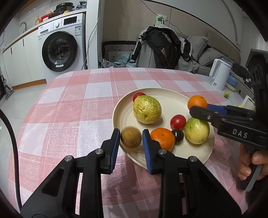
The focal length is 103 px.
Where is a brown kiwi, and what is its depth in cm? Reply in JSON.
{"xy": [131, 136], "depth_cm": 11.4}
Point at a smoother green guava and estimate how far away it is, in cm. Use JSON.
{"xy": [196, 130], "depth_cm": 13.3}
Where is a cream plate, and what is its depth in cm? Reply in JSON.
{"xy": [124, 117], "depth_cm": 18.7}
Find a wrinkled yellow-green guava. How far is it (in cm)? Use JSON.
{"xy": [147, 110], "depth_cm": 15.7}
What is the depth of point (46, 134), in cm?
14.2
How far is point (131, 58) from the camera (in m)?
1.249
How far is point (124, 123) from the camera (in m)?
0.179
